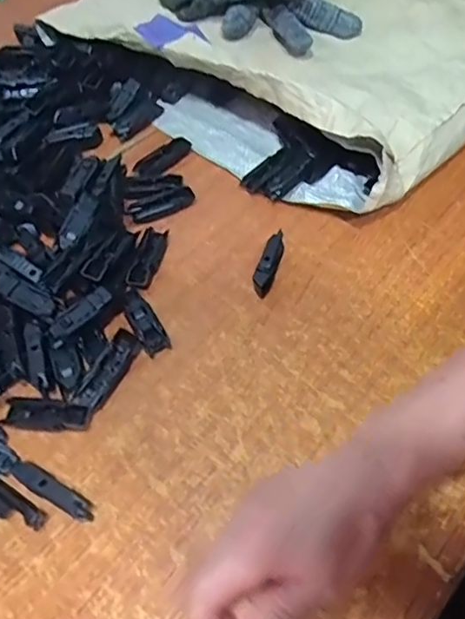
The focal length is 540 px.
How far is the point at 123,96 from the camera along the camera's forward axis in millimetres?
624

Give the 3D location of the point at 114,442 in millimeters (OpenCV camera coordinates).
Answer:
(-88, 101, 425)

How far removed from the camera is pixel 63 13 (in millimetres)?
653

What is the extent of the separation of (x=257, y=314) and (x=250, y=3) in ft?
1.29

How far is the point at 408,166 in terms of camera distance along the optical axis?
501mm

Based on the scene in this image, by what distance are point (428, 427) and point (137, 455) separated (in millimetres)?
223

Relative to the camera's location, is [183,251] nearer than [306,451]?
No

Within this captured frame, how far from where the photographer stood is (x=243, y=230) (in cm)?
53.0

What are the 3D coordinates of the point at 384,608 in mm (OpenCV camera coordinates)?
(99, 195, 344)

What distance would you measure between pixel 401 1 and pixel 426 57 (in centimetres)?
9.9

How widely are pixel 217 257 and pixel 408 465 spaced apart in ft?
0.94

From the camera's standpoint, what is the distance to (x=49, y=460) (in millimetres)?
423

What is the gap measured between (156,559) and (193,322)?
18.8 centimetres

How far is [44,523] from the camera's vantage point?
0.40 meters

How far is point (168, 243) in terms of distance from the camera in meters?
0.53

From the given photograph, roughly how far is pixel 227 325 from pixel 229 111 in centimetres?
29.4

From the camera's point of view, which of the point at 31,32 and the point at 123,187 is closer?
the point at 123,187

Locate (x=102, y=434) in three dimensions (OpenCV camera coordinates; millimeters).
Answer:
(-97, 96, 429)

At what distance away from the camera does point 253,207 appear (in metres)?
0.54

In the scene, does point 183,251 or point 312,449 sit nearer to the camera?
point 312,449

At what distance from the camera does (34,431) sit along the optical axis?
1.424ft

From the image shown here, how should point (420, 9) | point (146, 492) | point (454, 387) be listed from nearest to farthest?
point (454, 387)
point (146, 492)
point (420, 9)

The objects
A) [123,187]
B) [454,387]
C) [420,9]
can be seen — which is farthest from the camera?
[420,9]
